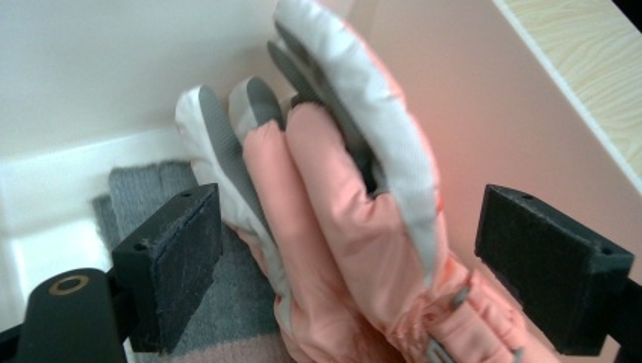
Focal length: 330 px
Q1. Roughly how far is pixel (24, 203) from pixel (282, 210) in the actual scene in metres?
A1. Roughly 0.152 metres.

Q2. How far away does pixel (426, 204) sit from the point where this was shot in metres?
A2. Around 0.096 metres.

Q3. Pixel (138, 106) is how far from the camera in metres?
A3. 0.192 metres.

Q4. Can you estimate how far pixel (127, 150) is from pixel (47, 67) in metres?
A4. Somewhere around 0.061 metres.

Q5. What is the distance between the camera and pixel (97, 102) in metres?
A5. The depth is 0.179 metres.

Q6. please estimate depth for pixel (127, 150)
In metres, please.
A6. 0.203 metres from the camera.

